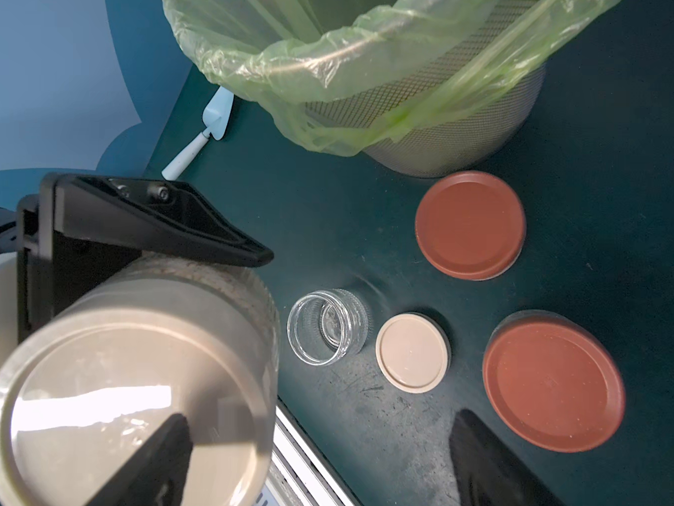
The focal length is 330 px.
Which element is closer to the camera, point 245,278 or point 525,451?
point 245,278

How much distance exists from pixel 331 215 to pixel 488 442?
0.390 meters

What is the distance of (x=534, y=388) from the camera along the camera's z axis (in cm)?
25.1

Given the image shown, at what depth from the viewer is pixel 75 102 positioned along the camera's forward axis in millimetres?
561

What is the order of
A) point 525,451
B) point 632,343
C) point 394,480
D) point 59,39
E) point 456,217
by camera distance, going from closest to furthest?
point 456,217 < point 632,343 < point 525,451 < point 394,480 < point 59,39

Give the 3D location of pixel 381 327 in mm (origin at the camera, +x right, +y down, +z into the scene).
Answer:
(53, 84, 417)

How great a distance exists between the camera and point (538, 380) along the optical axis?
0.251 m

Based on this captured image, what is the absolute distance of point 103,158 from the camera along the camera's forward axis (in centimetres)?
64.9

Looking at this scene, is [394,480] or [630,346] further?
[394,480]

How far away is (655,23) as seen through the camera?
0.326 metres

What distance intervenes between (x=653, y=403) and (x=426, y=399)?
7.43 inches

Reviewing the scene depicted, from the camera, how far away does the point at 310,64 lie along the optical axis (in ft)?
0.476

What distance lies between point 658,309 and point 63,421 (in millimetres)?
416

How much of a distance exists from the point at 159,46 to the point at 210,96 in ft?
0.460

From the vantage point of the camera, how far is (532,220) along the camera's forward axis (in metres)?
0.357

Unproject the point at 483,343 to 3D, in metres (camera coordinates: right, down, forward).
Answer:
(0.153, 0.087, 0.368)

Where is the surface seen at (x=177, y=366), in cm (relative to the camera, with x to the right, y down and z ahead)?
(-4.6, 3.0, 9.3)

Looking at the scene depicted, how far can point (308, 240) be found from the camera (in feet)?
1.549

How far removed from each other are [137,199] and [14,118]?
62.7 centimetres

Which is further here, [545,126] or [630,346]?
[545,126]

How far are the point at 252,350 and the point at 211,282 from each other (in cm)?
2.8

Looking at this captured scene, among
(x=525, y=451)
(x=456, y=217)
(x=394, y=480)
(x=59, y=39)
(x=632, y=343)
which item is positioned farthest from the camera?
(x=59, y=39)

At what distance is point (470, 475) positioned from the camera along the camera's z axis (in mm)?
89
